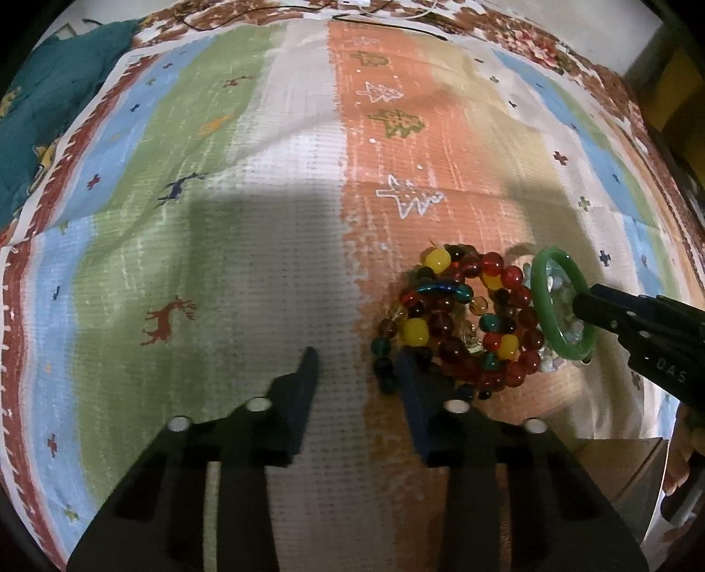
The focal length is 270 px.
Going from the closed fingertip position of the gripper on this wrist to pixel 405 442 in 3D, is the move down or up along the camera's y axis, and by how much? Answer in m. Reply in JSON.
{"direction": "down", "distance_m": 0.036}

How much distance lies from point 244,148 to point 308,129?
0.044 meters

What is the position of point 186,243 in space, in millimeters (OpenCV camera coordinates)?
(-96, -26, 128)

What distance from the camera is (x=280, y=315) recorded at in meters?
0.125

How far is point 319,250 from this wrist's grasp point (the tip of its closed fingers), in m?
0.060

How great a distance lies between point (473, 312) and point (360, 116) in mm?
151

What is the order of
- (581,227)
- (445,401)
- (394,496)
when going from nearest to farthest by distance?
(445,401), (394,496), (581,227)

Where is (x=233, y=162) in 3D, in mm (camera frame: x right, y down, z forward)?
(-77, -80, 143)

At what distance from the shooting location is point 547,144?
208 millimetres

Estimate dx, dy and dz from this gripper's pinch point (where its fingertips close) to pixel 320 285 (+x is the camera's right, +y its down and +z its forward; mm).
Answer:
(-18, -37, 2)

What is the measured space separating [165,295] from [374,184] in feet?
0.449

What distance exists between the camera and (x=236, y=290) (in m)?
0.126

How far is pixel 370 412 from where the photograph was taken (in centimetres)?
11.5

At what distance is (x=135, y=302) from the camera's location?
0.114 m

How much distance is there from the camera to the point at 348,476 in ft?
0.333

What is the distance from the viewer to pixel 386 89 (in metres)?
0.202

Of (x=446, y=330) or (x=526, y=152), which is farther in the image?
(x=526, y=152)

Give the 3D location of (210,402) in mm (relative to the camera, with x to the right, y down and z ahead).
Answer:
(-68, 52, 105)

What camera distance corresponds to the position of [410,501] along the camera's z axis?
0.099 meters

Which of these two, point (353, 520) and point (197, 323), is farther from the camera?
point (197, 323)

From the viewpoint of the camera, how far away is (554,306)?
0.484 feet

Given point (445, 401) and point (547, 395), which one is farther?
point (547, 395)

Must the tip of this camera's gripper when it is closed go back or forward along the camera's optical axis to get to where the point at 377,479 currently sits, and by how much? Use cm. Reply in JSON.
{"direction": "back", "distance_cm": 2.8}

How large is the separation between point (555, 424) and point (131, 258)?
0.278 meters

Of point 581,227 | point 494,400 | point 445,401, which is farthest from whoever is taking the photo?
point 581,227

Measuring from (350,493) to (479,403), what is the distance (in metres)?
0.079

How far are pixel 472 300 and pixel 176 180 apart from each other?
7.56 inches
